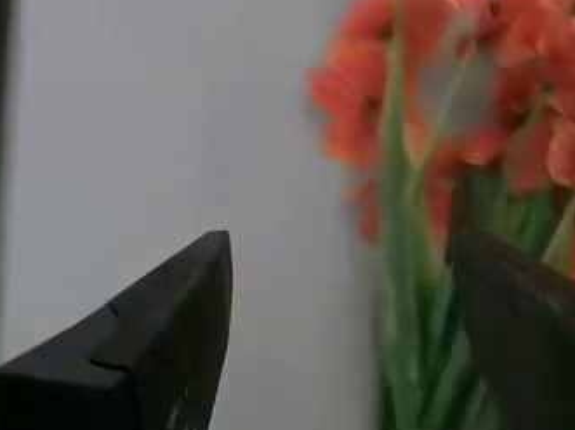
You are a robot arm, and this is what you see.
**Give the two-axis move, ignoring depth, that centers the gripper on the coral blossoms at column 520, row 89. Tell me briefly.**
Go 0.053 meters to the right and 0.020 meters up.

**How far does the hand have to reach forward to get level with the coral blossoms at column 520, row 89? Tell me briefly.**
0.058 meters more.

